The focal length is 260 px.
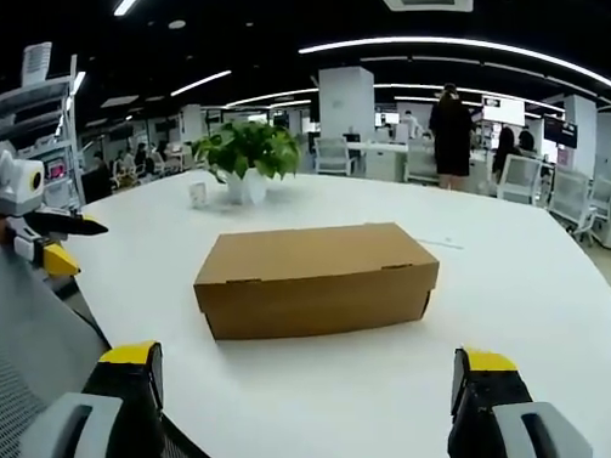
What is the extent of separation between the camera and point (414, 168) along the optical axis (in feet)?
9.935

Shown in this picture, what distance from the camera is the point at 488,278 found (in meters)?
0.389

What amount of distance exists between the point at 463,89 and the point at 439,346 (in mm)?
6663

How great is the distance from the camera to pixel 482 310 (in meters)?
0.316

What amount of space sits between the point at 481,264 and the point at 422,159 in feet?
9.505

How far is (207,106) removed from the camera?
529.9 centimetres

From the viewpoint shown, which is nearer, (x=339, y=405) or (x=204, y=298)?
(x=339, y=405)

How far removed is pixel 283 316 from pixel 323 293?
57mm

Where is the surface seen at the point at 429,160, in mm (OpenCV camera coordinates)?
(1552, -852, 2878)

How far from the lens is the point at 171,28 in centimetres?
224.1

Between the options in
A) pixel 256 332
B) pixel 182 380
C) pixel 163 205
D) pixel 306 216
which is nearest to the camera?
pixel 182 380

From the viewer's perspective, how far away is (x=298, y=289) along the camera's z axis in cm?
28.1

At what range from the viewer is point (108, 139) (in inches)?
177.26

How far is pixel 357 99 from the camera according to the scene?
16.968 feet

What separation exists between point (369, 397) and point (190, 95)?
21.543 ft

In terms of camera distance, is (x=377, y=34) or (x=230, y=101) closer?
(x=377, y=34)

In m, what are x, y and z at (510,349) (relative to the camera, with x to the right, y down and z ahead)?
(0.273, 0.161, 0.232)

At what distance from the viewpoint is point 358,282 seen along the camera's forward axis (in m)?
0.285

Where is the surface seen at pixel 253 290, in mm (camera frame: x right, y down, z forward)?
(-58, 69, 277)

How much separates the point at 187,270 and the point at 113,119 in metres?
6.493

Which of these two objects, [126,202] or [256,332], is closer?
[256,332]

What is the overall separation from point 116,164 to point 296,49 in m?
4.474

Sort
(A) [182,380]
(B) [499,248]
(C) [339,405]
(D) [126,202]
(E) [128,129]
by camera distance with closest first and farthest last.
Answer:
(C) [339,405]
(A) [182,380]
(B) [499,248]
(D) [126,202]
(E) [128,129]
